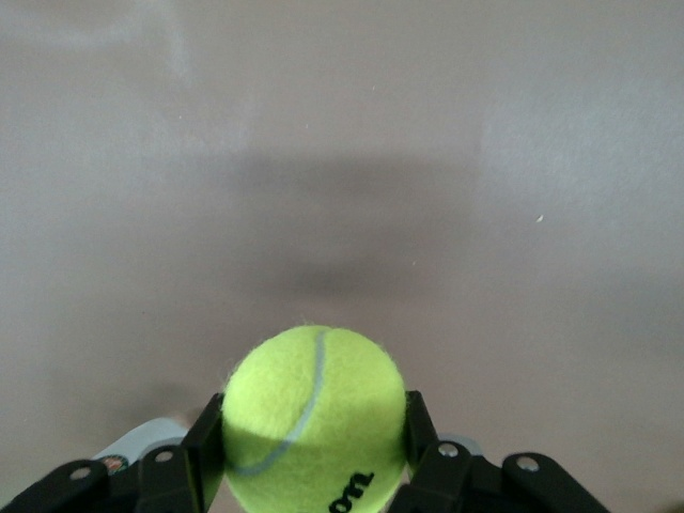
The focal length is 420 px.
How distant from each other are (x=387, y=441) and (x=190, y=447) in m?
0.059

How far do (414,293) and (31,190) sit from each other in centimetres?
44.7

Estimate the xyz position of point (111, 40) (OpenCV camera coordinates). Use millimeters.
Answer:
(-230, -216, 404)

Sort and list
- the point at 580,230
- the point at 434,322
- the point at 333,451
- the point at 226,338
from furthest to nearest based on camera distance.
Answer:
the point at 226,338, the point at 434,322, the point at 580,230, the point at 333,451

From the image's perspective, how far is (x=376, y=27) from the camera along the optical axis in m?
0.334

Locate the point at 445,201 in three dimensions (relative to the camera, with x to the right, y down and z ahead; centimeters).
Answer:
(8.4, -4.8, 34.8)

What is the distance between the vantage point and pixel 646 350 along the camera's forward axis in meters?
0.327

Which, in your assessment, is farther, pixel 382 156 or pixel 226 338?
pixel 226 338

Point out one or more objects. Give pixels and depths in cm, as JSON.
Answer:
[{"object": "ball", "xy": [315, 418], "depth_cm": 12.5}]

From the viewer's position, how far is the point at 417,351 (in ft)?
1.250

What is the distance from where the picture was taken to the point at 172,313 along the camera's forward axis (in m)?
0.450

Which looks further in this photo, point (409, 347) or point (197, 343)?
point (197, 343)

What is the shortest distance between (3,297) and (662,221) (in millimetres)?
705

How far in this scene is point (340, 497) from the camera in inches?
4.81

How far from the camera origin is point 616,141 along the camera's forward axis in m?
0.304

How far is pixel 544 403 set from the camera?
358mm

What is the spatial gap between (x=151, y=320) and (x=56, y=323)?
143mm

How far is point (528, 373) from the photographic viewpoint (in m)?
0.357
